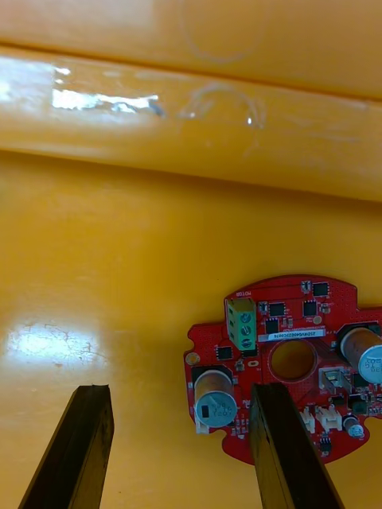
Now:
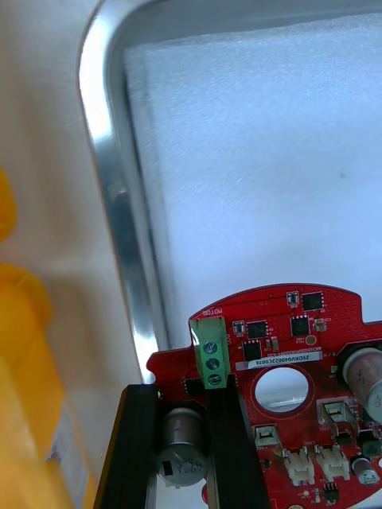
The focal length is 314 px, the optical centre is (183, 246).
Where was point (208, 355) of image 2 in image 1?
moved
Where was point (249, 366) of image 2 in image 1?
moved
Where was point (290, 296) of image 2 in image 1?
moved
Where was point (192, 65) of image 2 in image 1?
out of view
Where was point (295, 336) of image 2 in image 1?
moved
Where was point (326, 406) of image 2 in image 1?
moved
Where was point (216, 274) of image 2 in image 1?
out of view
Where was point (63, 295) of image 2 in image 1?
out of view
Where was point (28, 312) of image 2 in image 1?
out of view
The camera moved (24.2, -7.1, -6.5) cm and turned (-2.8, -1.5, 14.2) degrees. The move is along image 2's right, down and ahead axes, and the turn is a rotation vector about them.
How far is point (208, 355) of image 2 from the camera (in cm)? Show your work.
Same point in image 1: it moved, so can't triangulate
Depth ≈ 9.5 cm
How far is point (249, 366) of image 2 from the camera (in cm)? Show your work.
Same point in image 1: it moved, so can't triangulate
Depth ≈ 10.4 cm
